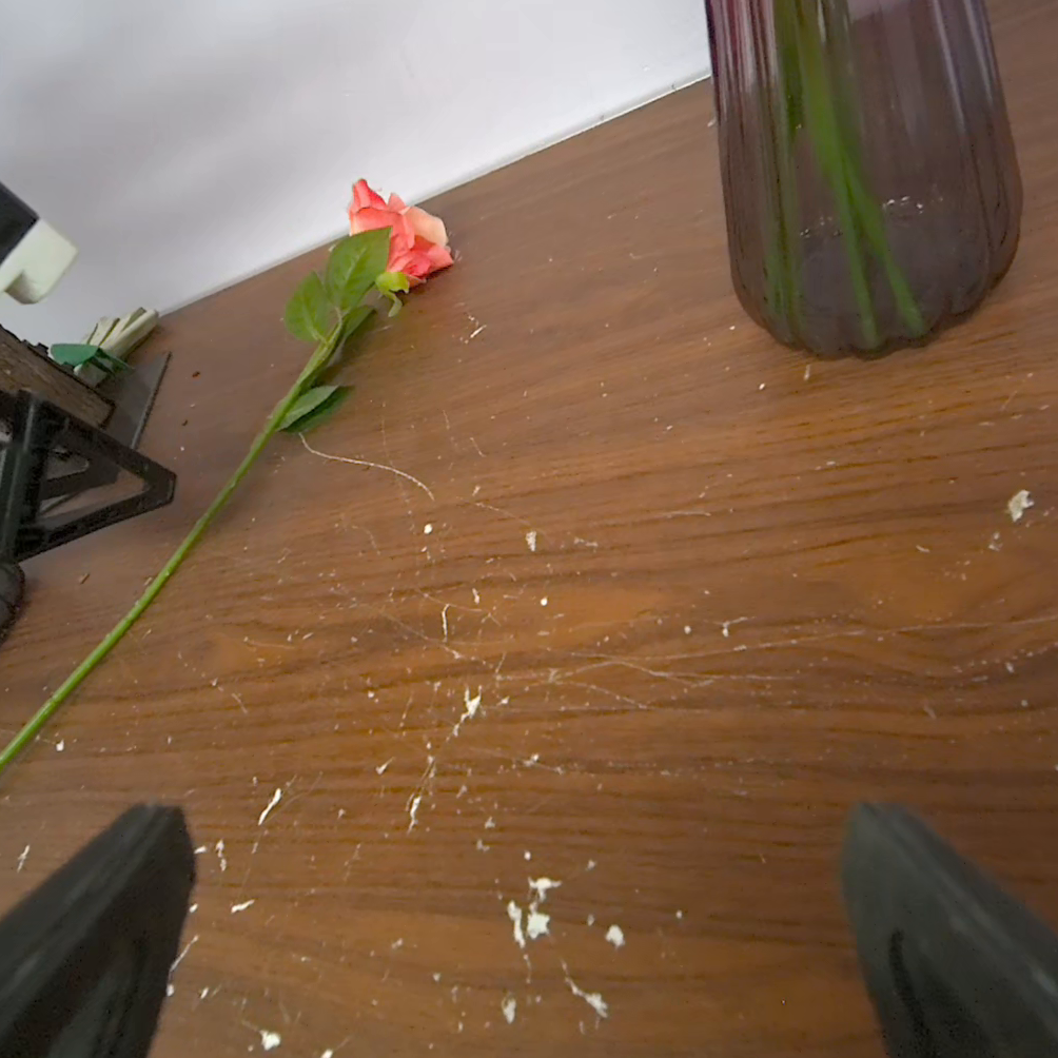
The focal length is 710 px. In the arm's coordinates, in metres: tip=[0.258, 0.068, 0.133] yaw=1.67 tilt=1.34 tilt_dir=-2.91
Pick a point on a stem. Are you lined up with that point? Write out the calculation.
Stem: at (155, 588)
Where the gripper would land if lowered vertically: (759, 1052)
Error right in the image ≈ -0.288 m
Error up in the image ≈ 0.221 m
Image right, in the arm's axes = (cos(yaw), sin(yaw)) = (cos(1.67), sin(1.67)) = (-0.099, 0.995)
Image up, in the arm's axes = (-sin(yaw), cos(yaw)) = (-0.995, -0.099)
Move = error right × image right + error up × image up = -0.288 × (-0.099, 0.995) + 0.221 × (-0.995, -0.099) = (-0.191, -0.308) m
Target = tip + move = (0.258, 0.068) + (-0.191, -0.308) = (0.067, -0.240) m
Length of the move = √((-0.191)² + (-0.308)²) = 0.362 m
Lined up (within 0.02 m)? 0.362 ≥ 0.02, so no
